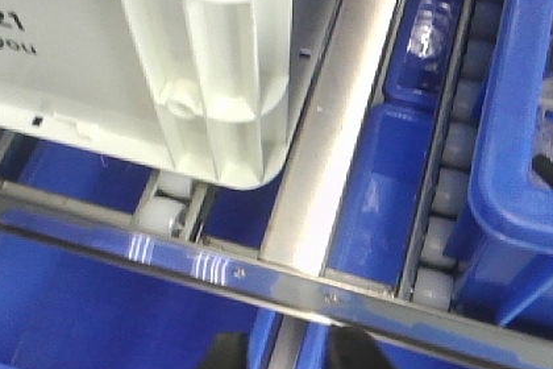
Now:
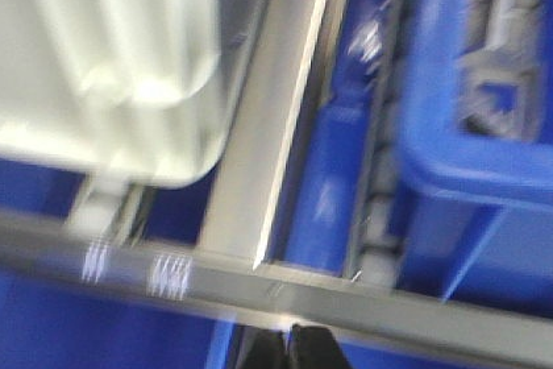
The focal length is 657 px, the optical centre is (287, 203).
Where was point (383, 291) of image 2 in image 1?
[440, 312]
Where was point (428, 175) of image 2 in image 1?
[500, 224]
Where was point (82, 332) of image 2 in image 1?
[129, 302]
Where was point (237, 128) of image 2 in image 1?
[301, 139]
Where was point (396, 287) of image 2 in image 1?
[454, 306]
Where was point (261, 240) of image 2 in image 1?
[321, 251]
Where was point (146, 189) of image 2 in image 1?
[210, 186]
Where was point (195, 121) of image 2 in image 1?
[261, 133]
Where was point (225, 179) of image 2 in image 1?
[286, 191]
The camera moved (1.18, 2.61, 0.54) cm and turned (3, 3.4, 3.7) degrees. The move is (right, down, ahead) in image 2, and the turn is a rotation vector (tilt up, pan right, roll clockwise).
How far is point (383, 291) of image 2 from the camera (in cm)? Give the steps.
Match in image 1: (440, 312)
Lens distortion: small
Without the rotation = (440, 312) rotated by (-3, -3.4, -3.7) degrees = (408, 337)
Shift in y = 337 - 291 = 46 px
Pixels from centre = 337 - 203 = 134 px
Depth = (focal length * move down - pixels from centre * move ahead) / shift = (657 * 2.61 - 134 * 0.54) / 46 = (1714.77 - 72.36) / 46 = 1642.41 / 46 = 35.7 cm
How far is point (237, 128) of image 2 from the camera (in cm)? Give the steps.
Match in image 1: (301, 139)
Lens distortion: small
Without the rotation = (301, 139) rotated by (-3, -3.4, -3.7) degrees = (259, 174)
Shift in y = 174 - 128 = 46 px
Pixels from centre = 174 - 203 = -29 px
Depth = (focal length * move down - pixels from centre * move ahead) / shift = (657 * 2.61 - (-29) * 0.54) / 46 = (1714.77 - (-15.66)) / 46 = 1730.43 / 46 = 37.6 cm
